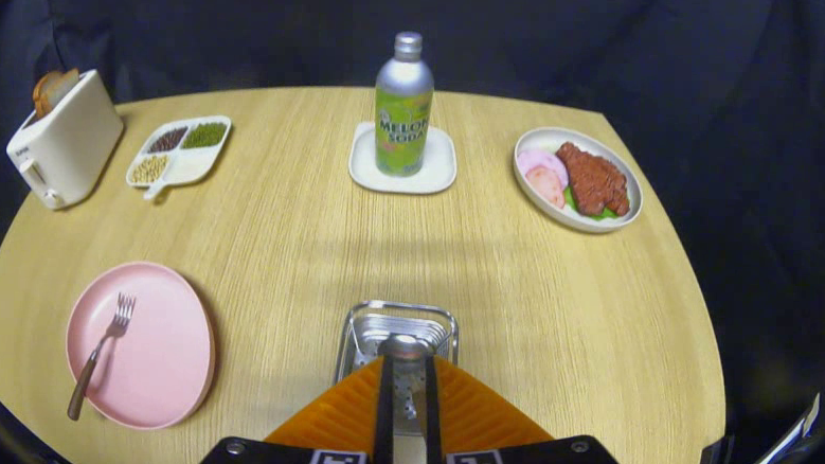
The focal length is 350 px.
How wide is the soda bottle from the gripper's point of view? 0.058 meters
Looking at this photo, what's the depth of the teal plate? not found
